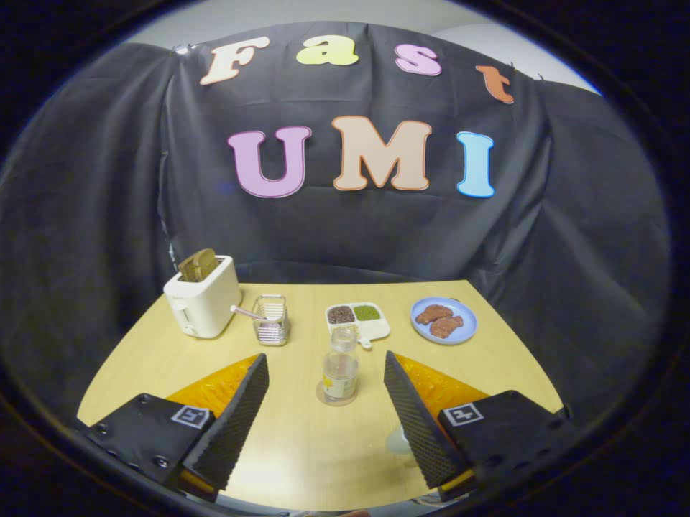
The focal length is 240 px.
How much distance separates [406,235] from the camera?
2.864 feet

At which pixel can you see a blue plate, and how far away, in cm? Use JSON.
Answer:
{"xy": [443, 320], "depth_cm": 58.0}

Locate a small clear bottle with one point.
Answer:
(340, 366)

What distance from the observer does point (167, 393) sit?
0.296 meters

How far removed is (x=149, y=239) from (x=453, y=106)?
1.308m

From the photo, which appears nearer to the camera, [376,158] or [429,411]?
[429,411]

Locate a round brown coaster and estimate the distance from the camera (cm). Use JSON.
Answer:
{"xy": [320, 393], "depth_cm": 38.2}

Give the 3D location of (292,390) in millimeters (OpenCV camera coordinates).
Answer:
(-98, 292, 381)

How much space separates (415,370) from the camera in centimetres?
11.3

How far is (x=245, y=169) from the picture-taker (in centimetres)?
71.0

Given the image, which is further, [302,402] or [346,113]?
[346,113]

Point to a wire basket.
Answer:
(271, 321)

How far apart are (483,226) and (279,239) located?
32.35 inches

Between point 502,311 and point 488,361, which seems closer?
point 488,361

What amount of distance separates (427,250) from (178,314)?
865 mm

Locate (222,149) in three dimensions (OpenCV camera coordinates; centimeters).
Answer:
(-42.2, -44.6, 66.4)

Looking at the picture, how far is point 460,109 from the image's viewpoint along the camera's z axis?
25.98 inches

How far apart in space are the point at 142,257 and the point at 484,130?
1460mm

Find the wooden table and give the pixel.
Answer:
[298, 445]

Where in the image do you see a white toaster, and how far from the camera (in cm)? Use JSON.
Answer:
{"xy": [203, 305], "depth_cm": 43.5}

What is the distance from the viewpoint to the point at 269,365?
0.431 metres

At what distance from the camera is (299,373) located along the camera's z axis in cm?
42.2

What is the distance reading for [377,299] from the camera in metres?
0.693
